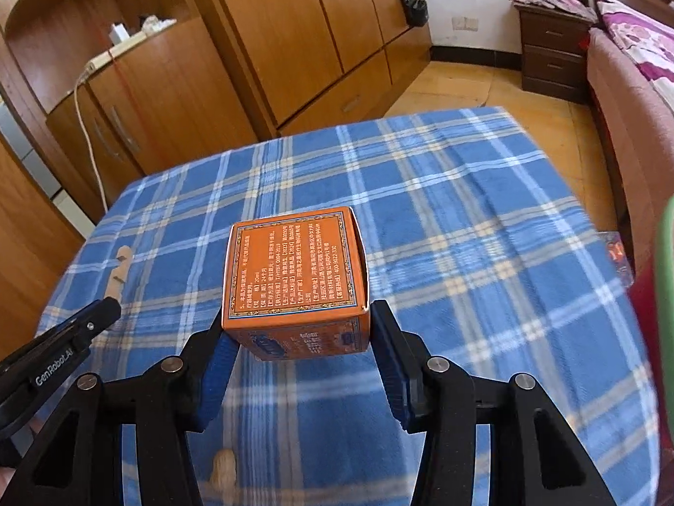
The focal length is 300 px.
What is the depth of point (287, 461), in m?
0.130
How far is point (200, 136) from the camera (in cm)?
76.1
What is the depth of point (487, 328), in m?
0.149
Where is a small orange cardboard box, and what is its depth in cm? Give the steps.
Location: (296, 270)
Edge pixels: (222, 292), (368, 278)
Apparent size = sqrt((368 - 222)^2 + (292 - 278)^2) = 147 px
Physical size ≈ 4.9 cm
Distance = focal length * physical size / apparent size = 300 * 4.9 / 147 = 10.0 cm
